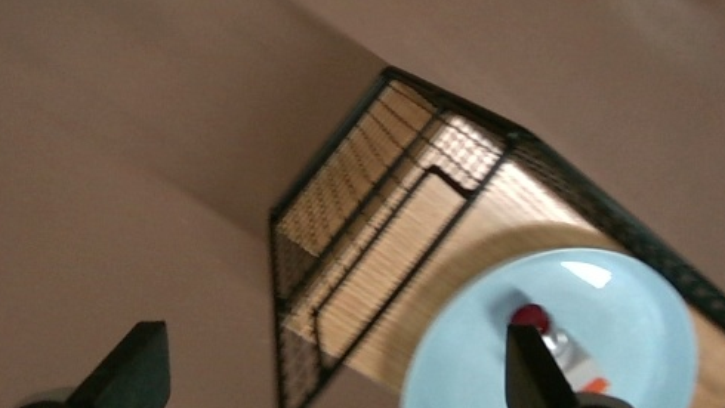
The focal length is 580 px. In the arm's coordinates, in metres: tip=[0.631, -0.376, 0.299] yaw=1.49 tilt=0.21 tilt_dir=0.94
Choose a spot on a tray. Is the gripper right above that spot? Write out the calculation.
Tray: at (383, 266)
Spot straight below the gripper: (290, 145)
Error right in the picture ≈ 0.043 m
Error up in the picture ≈ -0.040 m
Picture right, in the arm's axes = (cos(yaw), sin(yaw)) = (cos(1.49), sin(1.49)) = (0.081, 0.997)
Picture up, in the arm's axes = (-sin(yaw), cos(yaw)) = (-0.997, 0.081)
Move = error right × picture right + error up × picture up = 0.043 × (0.081, 0.997) + (-0.040) × (-0.997, 0.081) = (0.043, 0.040) m
New position = tip + move = (0.631, -0.376) + (0.043, 0.040) = (0.674, -0.336) m
Length of the move = √(0.043² + 0.040²) = 0.059 m
Lined up (within 0.02 m)? 0.059 ≥ 0.02, so no
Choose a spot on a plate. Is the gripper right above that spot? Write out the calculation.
Plate: at (634, 296)
Spot straight below the gripper: (290, 145)
Error right in the picture ≈ 0.193 m
Error up in the picture ≈ -0.070 m
Picture right, in the arm's axes = (cos(yaw), sin(yaw)) = (cos(1.49), sin(1.49)) = (0.081, 0.997)
Picture up, in the arm's axes = (-sin(yaw), cos(yaw)) = (-0.997, 0.081)
Move = error right × picture right + error up × picture up = 0.193 × (0.081, 0.997) + (-0.070) × (-0.997, 0.081) = (0.085, 0.187) m
New position = tip + move = (0.631, -0.376) + (0.085, 0.187) = (0.716, -0.189) m
Length of the move = √(0.085² + 0.187²) = 0.205 m
Lined up (within 0.02 m)? 0.205 ≥ 0.02, so no
